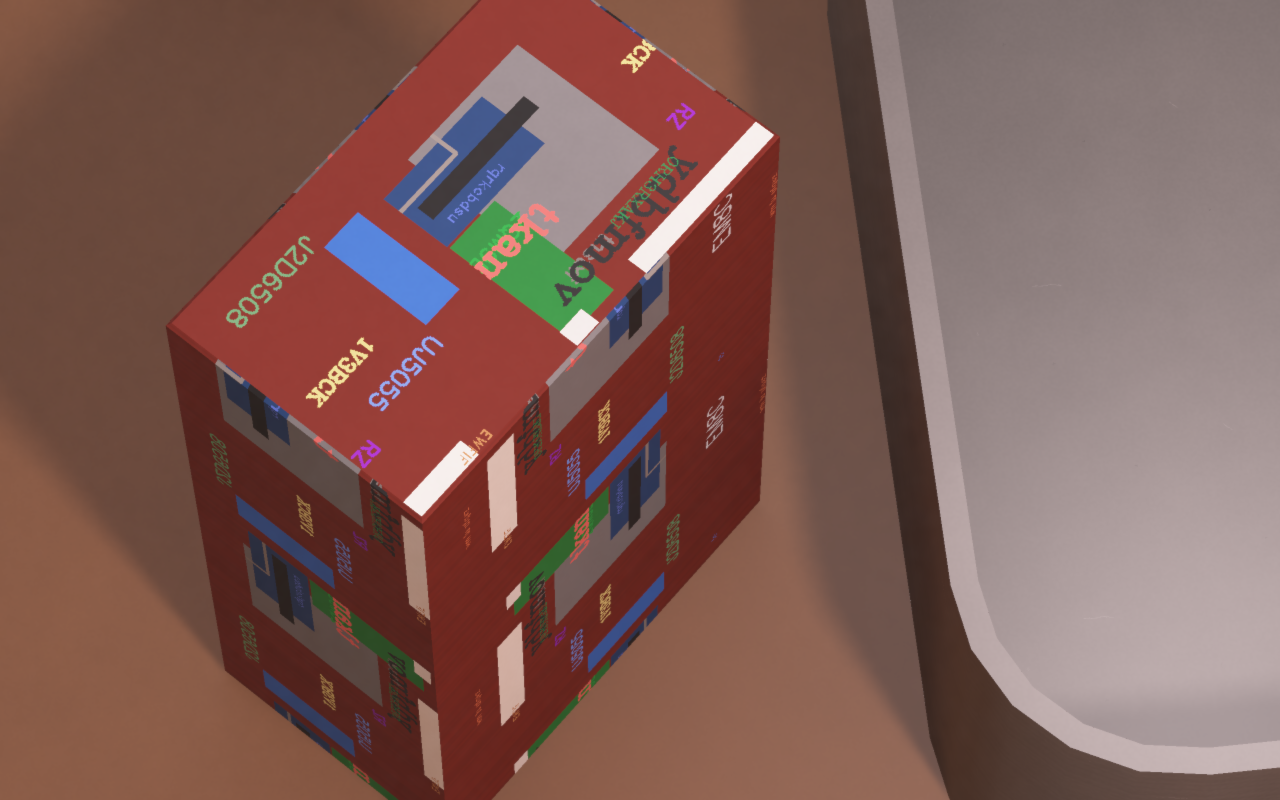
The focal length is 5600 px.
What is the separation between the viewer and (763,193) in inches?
39.46

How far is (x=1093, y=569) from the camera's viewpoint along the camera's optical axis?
1126 millimetres

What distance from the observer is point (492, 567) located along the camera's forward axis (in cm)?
100.8

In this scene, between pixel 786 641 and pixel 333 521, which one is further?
pixel 786 641

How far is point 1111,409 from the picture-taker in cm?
114.1

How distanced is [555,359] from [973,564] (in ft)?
0.373

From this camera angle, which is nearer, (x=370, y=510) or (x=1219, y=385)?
(x=370, y=510)

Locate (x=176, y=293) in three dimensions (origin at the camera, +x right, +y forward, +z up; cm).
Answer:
(-9.6, 115.4, 2.2)

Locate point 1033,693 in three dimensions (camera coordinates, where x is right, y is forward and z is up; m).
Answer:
(0.073, 1.034, -0.054)

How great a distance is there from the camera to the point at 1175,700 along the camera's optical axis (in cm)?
111.4

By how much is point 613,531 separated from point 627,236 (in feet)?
0.314

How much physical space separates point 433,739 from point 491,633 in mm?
30

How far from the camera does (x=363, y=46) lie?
1179 millimetres

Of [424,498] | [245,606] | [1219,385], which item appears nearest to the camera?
[424,498]

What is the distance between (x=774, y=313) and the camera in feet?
3.783

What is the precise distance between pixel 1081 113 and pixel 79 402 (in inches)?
8.54

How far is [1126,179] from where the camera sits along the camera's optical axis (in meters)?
1.163
